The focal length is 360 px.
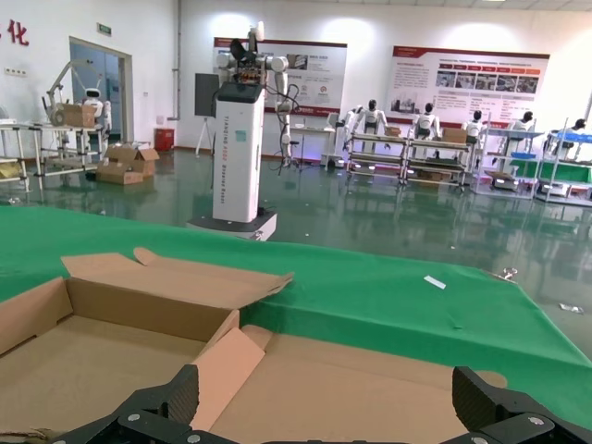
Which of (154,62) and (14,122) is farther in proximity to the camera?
(154,62)

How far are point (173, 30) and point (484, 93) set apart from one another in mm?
5639

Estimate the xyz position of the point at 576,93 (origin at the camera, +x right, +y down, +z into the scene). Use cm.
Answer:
(443.8, -207.6, 570.4)

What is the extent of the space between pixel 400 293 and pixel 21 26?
19.368 feet

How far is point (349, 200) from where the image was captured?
4.638 metres

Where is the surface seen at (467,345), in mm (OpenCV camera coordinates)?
(222, 159, 472)

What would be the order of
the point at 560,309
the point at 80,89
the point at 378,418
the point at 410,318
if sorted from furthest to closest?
1. the point at 80,89
2. the point at 560,309
3. the point at 410,318
4. the point at 378,418

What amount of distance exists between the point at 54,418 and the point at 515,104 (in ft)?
23.367

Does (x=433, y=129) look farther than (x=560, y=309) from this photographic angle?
Yes

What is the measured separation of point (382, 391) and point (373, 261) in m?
0.378

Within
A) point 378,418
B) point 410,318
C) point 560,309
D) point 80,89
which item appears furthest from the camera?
point 80,89

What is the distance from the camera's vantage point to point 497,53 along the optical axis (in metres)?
5.782

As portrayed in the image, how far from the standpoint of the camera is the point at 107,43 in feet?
18.240

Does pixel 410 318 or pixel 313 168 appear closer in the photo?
pixel 410 318

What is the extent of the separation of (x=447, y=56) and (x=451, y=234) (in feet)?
12.409

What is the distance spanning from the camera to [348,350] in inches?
18.36

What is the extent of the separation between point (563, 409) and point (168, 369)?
43.0 cm

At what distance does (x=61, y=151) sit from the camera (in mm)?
4895

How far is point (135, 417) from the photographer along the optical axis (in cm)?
10.5

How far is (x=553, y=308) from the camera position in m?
2.315

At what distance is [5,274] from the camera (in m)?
0.574

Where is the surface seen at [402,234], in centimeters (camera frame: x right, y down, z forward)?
(102.2, 10.0, 353.6)

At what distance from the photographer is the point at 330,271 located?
0.690 metres
